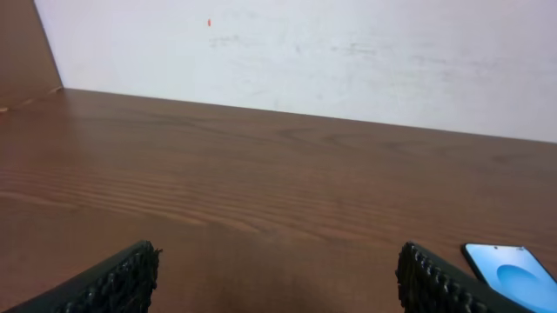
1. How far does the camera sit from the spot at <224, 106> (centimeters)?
It's about 63.3 centimeters away.
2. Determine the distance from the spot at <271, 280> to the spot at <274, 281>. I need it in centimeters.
They're about 0.3 centimeters apart.
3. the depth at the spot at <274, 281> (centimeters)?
It's about 27.5 centimeters away.
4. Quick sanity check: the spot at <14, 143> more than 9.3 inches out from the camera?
yes
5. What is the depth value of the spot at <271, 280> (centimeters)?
The camera is 27.5 centimeters from the spot at <271, 280>.
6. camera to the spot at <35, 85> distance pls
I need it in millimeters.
599 millimeters.
